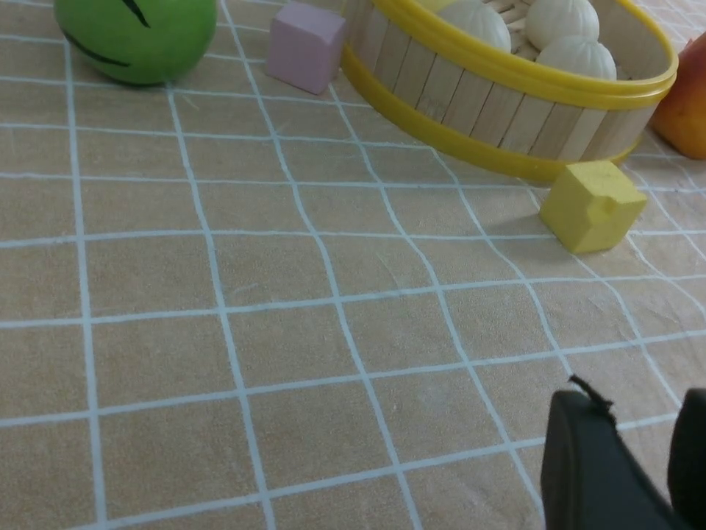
In this image, is the basket at <529, 73> over 20 cm away from the camera?
[a] Yes
[b] No
Answer:
a
What's the range from the camera to point <59, 196>?
[a] 10.2 cm
[b] 16.9 cm
[c] 45.8 cm
[d] 27.8 cm
Answer:
d
depth of point <229, 204>
[a] 30.4 cm
[b] 14.5 cm
Answer:
a
Guess how far point <684, 350> is from the lens.
[a] 31.7 cm
[b] 17.1 cm
Answer:
a
Say the depth of point <304, 140>.
[a] 3.4 cm
[b] 7.4 cm
[c] 16.2 cm
[d] 35.4 cm
Answer:
d
Along the viewing direction, how far away is point <356, 383>?
[a] 25.3 cm
[b] 52.9 cm
Answer:
a
